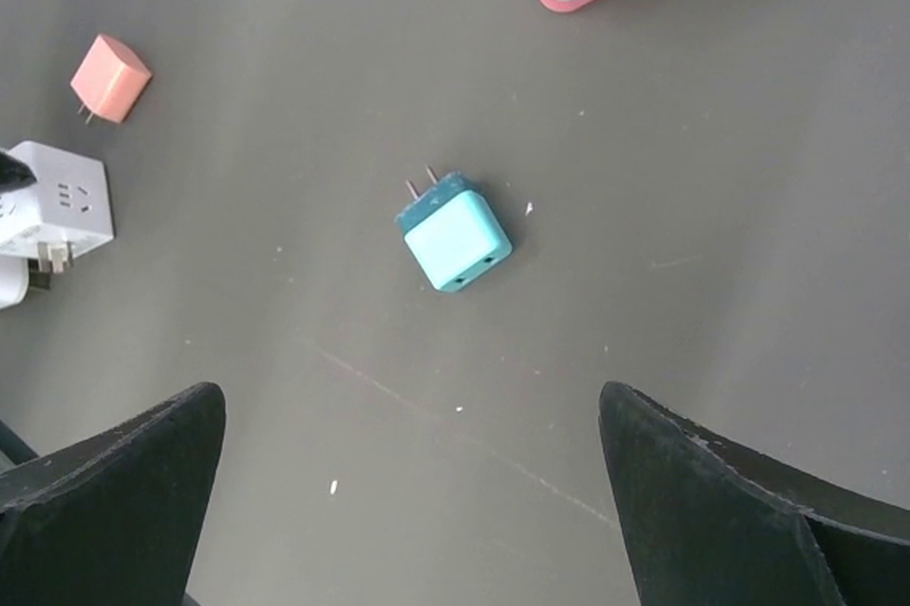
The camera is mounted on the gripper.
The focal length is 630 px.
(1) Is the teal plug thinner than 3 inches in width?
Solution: yes
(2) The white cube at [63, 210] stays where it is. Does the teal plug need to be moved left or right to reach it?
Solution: left
